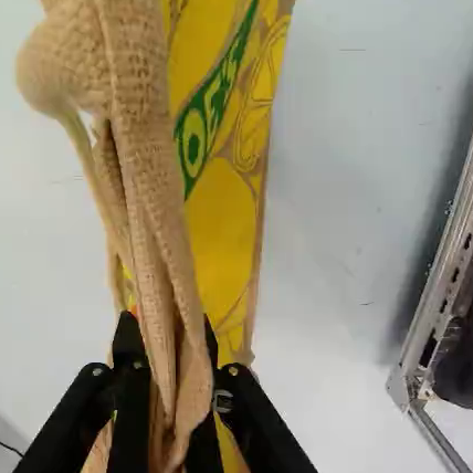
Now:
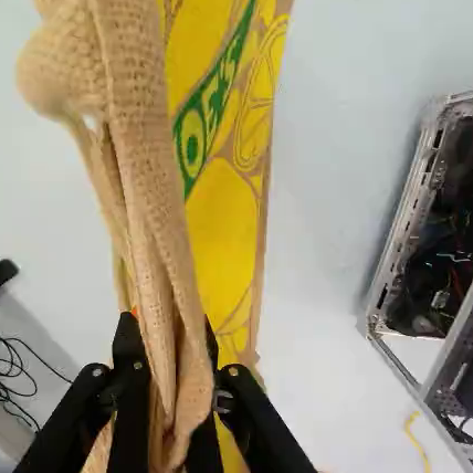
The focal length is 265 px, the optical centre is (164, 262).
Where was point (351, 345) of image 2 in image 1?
[378, 406]
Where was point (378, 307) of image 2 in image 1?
[422, 365]
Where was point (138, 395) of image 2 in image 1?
on the gripper
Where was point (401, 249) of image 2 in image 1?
[458, 277]
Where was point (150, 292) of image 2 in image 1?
moved
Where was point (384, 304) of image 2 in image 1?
[432, 361]
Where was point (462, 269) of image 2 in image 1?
out of view
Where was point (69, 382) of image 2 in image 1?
[11, 449]
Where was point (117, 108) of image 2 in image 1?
moved
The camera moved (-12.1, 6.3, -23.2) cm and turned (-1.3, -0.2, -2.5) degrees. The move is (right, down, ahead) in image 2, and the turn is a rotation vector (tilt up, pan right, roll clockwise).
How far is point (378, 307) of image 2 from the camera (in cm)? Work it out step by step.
In image 1: (422, 365)
Lens distortion: too large to triangulate
Depth ≈ 65.6 cm
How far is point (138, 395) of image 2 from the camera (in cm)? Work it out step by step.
In image 1: it moves with the camera, so can't triangulate
Depth ≈ 11.4 cm
